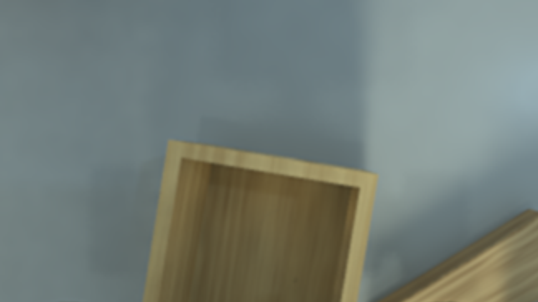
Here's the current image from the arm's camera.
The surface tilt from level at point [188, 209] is 90°.
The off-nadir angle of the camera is 7°.
